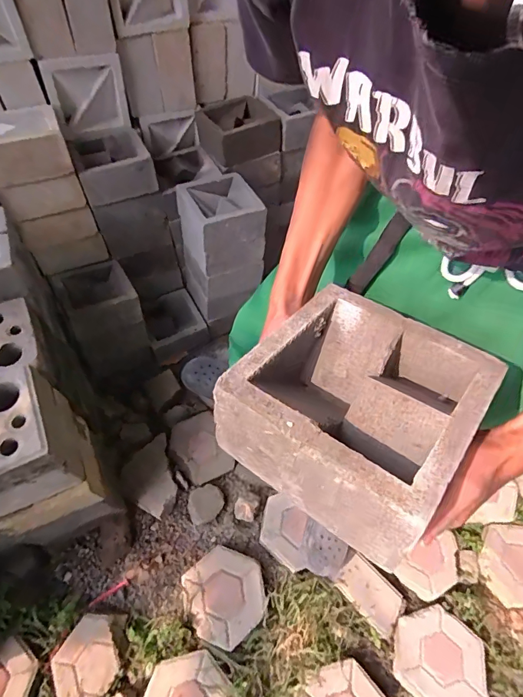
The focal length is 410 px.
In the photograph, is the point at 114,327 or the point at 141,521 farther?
the point at 114,327

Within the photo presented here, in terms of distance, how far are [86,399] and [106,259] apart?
43.0 centimetres

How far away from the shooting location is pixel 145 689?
92.5 cm

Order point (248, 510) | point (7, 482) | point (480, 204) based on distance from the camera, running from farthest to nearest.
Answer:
point (248, 510) > point (7, 482) > point (480, 204)

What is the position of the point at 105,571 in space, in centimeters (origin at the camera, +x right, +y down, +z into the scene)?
(-40.4, 57.9, 106.9)

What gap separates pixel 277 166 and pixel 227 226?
1.195ft

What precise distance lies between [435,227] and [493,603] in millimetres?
1166

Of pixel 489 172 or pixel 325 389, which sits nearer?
pixel 489 172

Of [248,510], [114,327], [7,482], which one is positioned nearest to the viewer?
[7,482]

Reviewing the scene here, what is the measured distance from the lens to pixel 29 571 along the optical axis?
40.23 inches

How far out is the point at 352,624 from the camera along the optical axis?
102.2 cm

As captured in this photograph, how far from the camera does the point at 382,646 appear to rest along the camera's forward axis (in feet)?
3.339

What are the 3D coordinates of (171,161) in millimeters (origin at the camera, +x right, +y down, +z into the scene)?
(-301, -624, 1375)

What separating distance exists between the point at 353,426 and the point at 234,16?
1.316 meters

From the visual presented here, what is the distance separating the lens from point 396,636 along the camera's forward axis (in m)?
1.029

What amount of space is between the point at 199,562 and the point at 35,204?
0.998m

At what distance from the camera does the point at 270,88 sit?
1.311 m

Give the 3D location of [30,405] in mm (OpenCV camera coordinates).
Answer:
(-428, 106, 763)

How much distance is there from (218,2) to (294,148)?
0.428m

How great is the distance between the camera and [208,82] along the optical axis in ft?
4.161

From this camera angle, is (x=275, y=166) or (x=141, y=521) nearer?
(x=141, y=521)

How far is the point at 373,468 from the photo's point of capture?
12.26 inches

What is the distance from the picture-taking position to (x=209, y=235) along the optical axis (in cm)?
113.4
